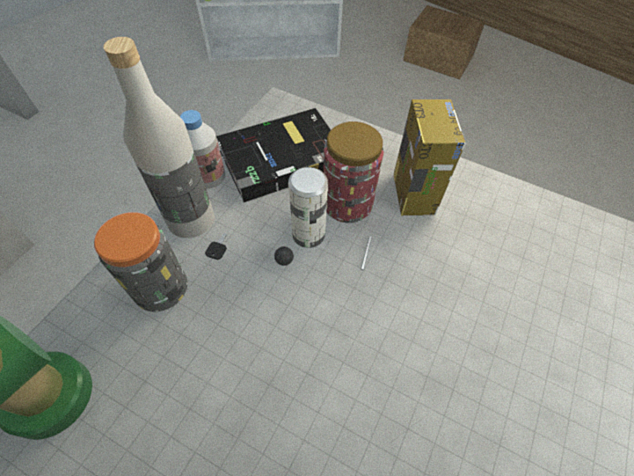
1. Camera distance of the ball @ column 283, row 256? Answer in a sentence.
Along the camera's viewing axis, the ball @ column 283, row 256 is 60.9 cm out.
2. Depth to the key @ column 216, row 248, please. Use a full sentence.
The distance between the camera and the key @ column 216, row 248 comes out to 64.4 cm.
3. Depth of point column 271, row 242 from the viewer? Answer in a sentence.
From where the picture was taken, point column 271, row 242 is about 65.5 cm away.
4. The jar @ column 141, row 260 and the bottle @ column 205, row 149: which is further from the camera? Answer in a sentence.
Comparing the bottle @ column 205, row 149 and the jar @ column 141, row 260, the more distant object is the bottle.
